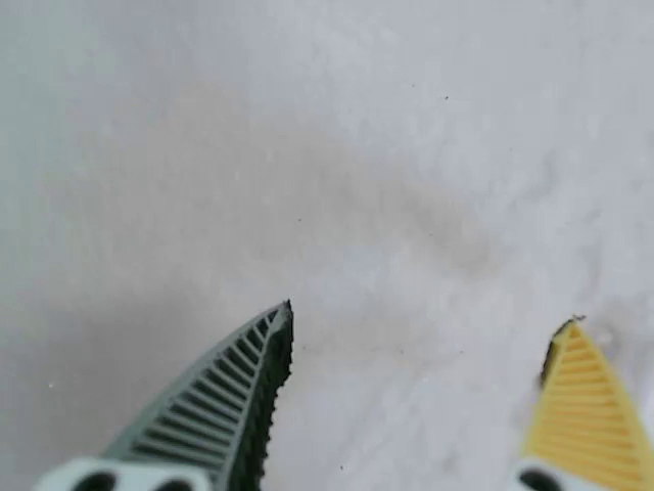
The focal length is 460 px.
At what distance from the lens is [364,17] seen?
0.16 metres

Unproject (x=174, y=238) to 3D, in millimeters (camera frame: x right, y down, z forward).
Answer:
(-55, -3, 165)

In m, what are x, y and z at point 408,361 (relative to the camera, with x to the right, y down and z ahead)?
(0.027, 0.039, 0.158)

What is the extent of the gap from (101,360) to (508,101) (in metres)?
0.17

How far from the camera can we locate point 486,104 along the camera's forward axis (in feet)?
0.52

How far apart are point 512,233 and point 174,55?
13.4cm

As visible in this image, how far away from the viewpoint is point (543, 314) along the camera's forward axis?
6.10 inches

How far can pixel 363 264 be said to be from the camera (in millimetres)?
160

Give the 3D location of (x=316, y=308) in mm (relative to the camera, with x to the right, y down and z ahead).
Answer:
(-4, 21, 161)

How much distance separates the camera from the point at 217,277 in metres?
0.16

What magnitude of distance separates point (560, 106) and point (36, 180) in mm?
187

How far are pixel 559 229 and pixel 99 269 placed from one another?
161mm

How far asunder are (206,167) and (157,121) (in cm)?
2.5

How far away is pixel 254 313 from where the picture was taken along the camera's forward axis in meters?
0.16

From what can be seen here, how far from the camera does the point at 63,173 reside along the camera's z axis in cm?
16.9

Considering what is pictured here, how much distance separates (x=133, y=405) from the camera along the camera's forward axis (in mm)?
166

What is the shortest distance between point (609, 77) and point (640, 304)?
0.08 m

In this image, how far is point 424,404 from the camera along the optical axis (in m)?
0.16
